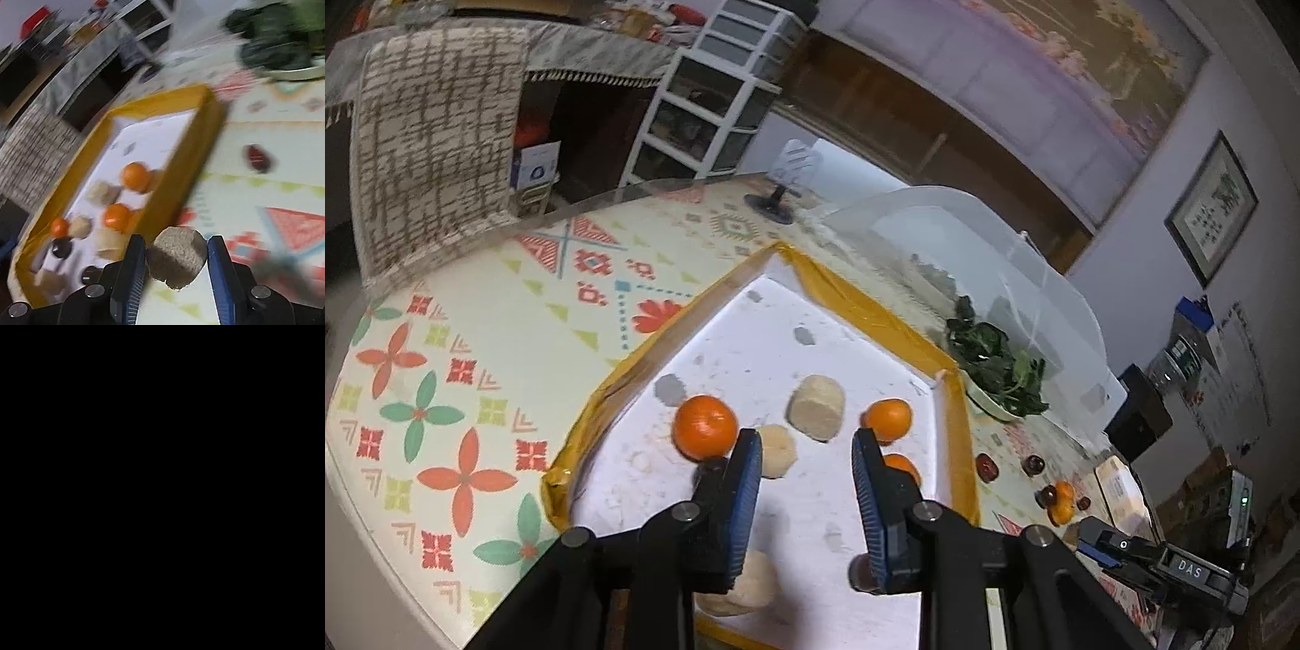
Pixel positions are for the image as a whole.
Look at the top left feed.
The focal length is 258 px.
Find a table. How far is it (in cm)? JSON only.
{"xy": [323, 222], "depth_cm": 15.7}
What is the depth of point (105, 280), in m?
0.085
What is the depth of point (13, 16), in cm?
136.7
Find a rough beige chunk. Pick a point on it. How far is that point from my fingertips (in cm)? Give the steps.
Where the fingertips would meet: pixel (175, 247), depth ≈ 12.9 cm
Rough beige chunk: pixel (176, 258), depth ≈ 10.9 cm
Ahead = object depth - fingertip depth = 10.9 - 12.9 = -2.0 cm
Right of the fingertips ≈ 0.0 cm
Down from the fingertips ≈ 0.0 cm
Distance = sqrt(ahead^2 + right^2 + down^2) = sqrt((-2.0)^2 + 0.0^2 + 0.0^2) = 2.0 cm
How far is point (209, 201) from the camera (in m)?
0.236
